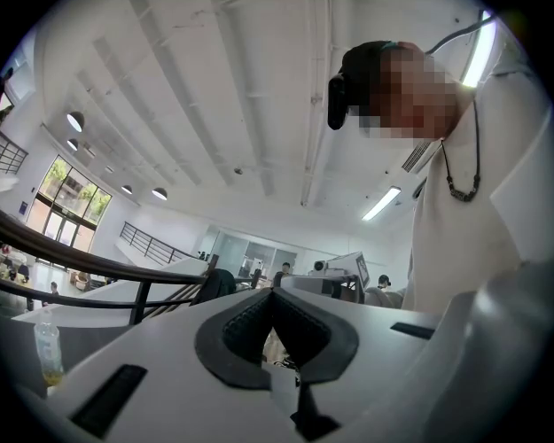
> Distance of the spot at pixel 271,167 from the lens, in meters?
3.148m
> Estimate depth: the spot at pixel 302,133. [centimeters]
215.1cm
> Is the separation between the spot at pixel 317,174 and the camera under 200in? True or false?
True
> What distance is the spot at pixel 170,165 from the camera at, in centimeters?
356.7cm
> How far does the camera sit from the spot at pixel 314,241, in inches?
139.1in
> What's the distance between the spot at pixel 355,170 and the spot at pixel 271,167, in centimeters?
188.0cm
